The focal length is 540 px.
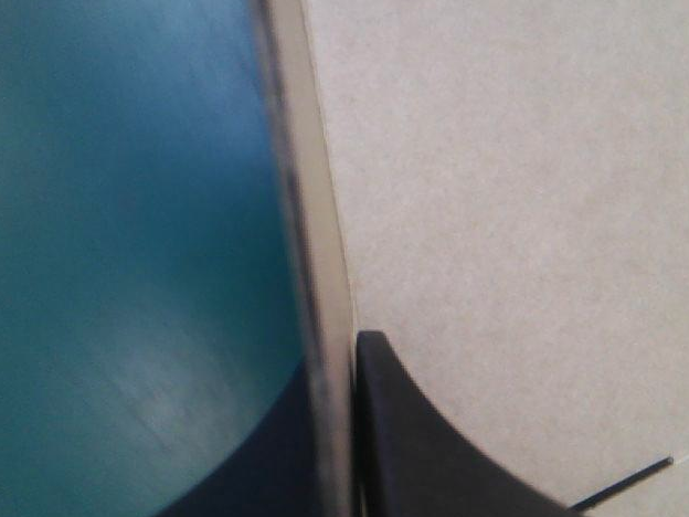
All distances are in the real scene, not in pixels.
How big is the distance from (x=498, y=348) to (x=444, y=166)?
7.8cm

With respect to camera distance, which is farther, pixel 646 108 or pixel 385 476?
pixel 646 108

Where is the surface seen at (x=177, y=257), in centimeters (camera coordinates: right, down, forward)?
(-6.5, 0.0, 21.3)

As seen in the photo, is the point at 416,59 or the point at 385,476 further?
the point at 416,59

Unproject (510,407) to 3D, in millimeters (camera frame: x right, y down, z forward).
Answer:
(69, 61, 231)

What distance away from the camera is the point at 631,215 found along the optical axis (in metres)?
0.222

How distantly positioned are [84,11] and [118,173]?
2.34 inches

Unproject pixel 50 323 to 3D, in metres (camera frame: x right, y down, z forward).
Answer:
(-0.114, 0.025, 0.215)

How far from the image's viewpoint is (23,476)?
22.5 cm

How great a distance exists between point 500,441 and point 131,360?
0.153m

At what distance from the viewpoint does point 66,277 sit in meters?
0.212

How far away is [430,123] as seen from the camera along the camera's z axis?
0.212 meters

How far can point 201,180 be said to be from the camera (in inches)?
8.21

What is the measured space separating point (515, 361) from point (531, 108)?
10.3 cm

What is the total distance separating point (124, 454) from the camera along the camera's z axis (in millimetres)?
225

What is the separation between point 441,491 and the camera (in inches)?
2.53

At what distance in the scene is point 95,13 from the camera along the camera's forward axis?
0.644 feet

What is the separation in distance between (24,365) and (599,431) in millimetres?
232

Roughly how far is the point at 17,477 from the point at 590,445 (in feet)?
0.764

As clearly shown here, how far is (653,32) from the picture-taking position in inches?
8.37

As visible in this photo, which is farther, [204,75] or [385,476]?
[204,75]
